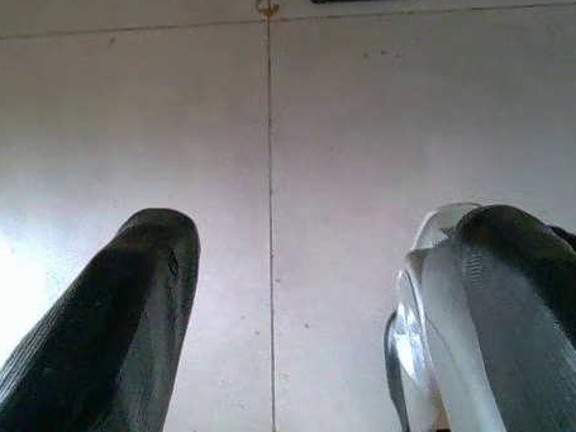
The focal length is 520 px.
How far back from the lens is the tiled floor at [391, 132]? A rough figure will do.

57 cm

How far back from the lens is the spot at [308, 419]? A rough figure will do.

56 cm

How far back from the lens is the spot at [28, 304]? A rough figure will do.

59 cm

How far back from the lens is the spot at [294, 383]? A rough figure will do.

57 cm

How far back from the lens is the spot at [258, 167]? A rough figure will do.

58 cm

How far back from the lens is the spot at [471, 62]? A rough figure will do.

56 cm

